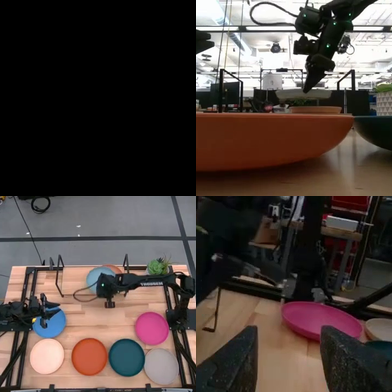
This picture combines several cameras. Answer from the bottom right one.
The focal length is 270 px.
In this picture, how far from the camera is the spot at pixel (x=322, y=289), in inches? About 29.7 inches from the camera.
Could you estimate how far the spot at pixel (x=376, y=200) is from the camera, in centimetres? Roughly 369.3 centimetres.
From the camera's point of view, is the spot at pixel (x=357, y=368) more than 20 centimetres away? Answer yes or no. No
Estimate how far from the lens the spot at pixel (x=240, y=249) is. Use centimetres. 33.9 centimetres or so.
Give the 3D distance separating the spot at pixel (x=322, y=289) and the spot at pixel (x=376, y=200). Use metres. Best guess: 3.356 metres.
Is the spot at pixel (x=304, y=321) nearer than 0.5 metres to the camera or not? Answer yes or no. No
